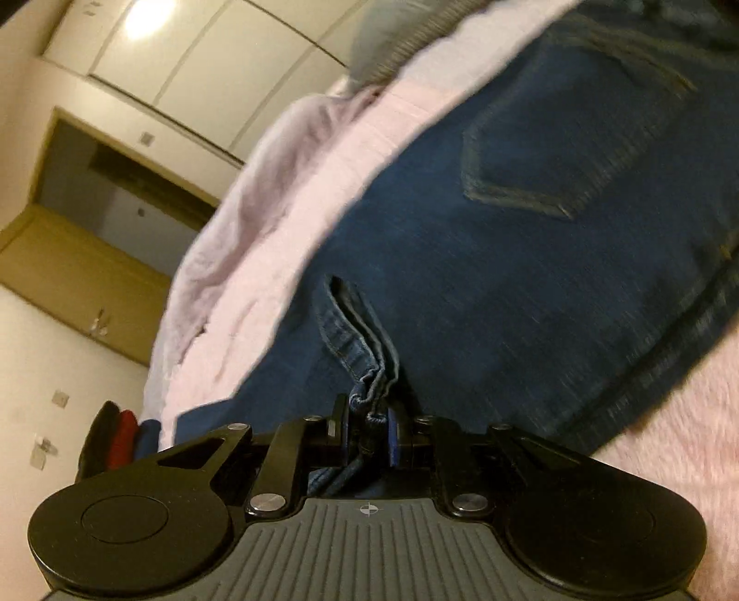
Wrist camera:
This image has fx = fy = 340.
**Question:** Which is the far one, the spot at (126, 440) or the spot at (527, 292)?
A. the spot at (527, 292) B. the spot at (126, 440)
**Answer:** B

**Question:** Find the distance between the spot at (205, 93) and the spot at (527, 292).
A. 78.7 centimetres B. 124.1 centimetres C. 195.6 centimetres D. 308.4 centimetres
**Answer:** C

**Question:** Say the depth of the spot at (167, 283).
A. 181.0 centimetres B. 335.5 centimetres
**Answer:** A

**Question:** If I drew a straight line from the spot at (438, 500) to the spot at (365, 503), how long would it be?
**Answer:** 1.4 centimetres

